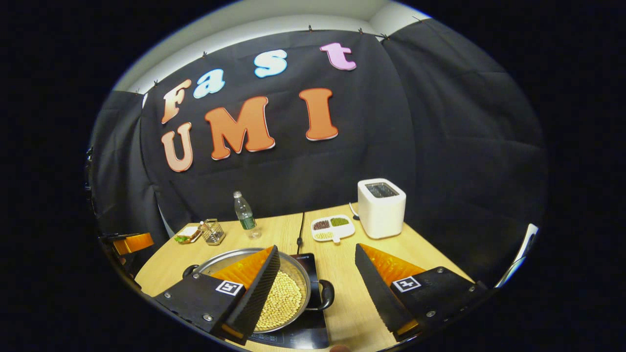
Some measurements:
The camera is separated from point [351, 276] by 330 millimetres.
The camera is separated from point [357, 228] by 554 millimetres.
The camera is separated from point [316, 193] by 874 millimetres.
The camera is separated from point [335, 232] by 534 millimetres.
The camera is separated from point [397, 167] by 865 millimetres.
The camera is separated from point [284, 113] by 729 millimetres.
